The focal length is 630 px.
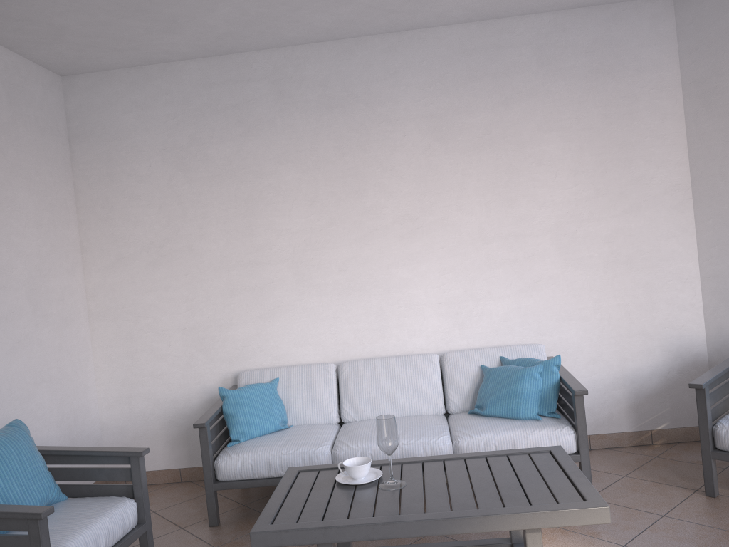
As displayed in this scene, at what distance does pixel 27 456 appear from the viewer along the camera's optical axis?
2.87m

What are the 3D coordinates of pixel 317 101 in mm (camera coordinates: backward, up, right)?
(-4267, 1162, -315)

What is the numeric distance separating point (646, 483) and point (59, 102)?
14.5ft

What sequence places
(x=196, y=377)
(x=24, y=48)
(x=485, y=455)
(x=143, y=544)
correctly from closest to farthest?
(x=485, y=455)
(x=143, y=544)
(x=24, y=48)
(x=196, y=377)

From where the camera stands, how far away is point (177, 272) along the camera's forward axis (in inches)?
172

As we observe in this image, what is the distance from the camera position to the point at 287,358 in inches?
170

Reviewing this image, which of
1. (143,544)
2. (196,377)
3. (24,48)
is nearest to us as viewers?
(143,544)

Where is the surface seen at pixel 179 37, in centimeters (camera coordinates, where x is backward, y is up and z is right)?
(-392, 146, -115)

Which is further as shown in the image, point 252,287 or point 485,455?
point 252,287

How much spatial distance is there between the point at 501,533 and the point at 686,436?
1.79 m

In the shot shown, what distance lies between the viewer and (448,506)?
7.61 feet

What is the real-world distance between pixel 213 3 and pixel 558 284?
8.92ft

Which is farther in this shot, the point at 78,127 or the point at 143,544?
the point at 78,127

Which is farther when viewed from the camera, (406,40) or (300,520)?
(406,40)

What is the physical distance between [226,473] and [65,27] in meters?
2.69

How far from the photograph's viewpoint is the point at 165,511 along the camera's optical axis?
3.89 m

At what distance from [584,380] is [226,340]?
2428mm

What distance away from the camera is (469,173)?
4203mm

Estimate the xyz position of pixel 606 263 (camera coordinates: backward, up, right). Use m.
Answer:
(-4.15, 0.07, 1.59)

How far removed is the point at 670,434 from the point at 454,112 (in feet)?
8.40

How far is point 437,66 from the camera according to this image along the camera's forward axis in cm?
420

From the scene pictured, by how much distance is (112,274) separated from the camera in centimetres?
441

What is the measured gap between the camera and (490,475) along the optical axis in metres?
2.59
